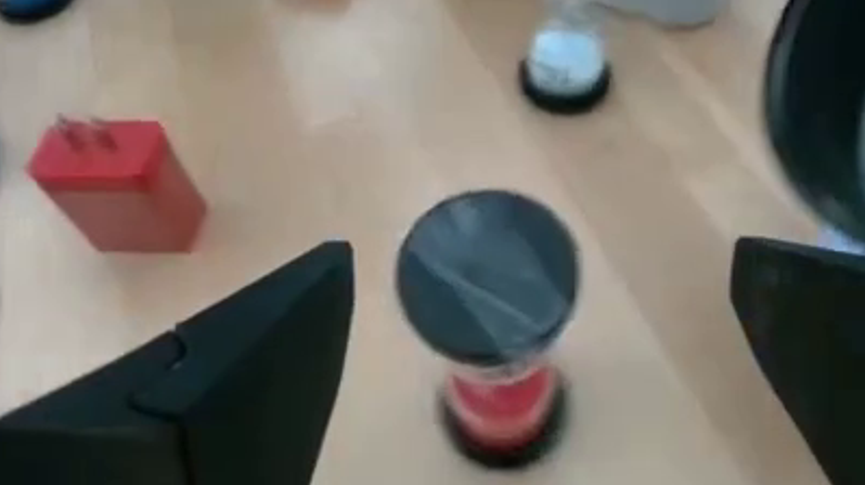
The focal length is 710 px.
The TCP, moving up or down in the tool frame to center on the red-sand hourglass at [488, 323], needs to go 4 cm down.
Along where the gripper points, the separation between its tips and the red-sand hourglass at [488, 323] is 5 cm.
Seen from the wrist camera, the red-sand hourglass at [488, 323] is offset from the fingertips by 1 cm to the left.
